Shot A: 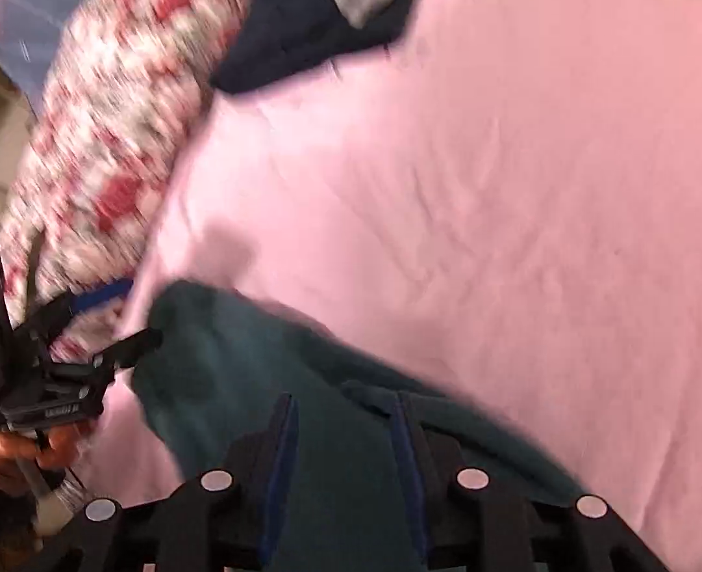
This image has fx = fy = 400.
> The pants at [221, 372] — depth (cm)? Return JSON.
{"answer_cm": 25.1}
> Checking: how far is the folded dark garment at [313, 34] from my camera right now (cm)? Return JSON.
{"answer_cm": 26.5}
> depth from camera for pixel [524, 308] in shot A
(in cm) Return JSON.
{"answer_cm": 16.4}
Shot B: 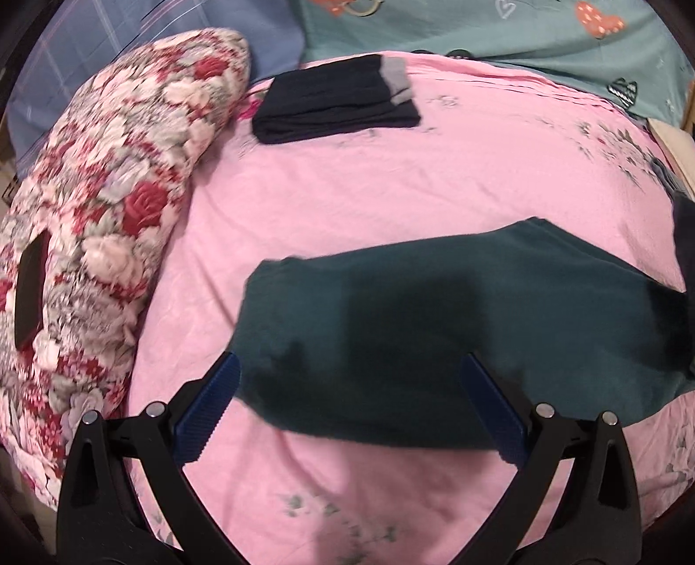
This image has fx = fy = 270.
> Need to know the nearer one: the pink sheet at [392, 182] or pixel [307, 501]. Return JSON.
{"answer": "pixel [307, 501]"}
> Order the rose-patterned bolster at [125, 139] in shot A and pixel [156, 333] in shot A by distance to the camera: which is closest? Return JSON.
{"answer": "pixel [156, 333] in shot A"}
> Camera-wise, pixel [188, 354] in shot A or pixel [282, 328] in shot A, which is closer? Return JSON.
{"answer": "pixel [282, 328] in shot A"}
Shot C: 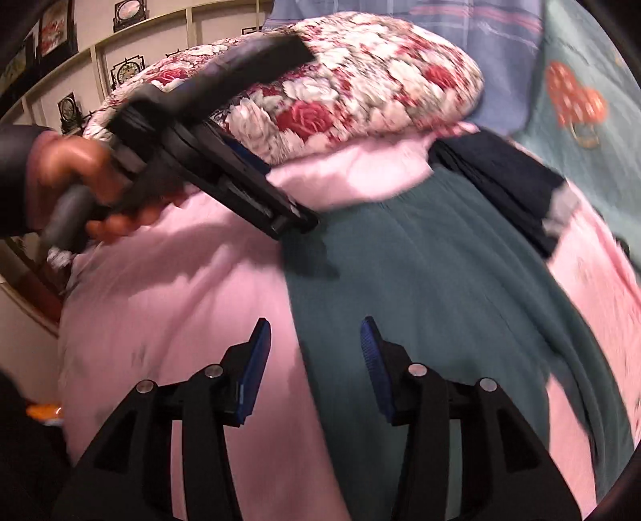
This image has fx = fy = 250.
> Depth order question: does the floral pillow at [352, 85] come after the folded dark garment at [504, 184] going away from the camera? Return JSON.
{"answer": true}
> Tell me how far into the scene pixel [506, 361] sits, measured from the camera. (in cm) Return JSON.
{"answer_cm": 13.1}
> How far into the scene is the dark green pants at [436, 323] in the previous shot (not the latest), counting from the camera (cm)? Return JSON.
{"answer_cm": 18.0}
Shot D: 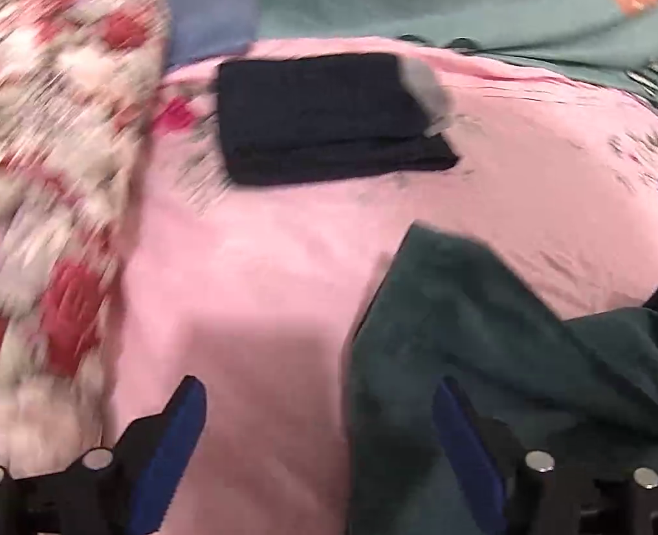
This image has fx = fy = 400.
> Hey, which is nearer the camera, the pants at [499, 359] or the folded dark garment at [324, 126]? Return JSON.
{"answer": "pants"}
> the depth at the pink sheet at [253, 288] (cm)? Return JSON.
{"answer_cm": 27.9}
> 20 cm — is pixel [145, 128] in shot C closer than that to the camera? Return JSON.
{"answer": true}
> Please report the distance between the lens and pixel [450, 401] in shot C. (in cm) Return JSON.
{"answer_cm": 6.2}
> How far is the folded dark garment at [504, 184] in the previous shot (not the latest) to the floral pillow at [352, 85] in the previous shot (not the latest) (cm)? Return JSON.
{"answer_cm": 22.3}
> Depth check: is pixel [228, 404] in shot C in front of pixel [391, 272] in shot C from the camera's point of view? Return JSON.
{"answer": true}
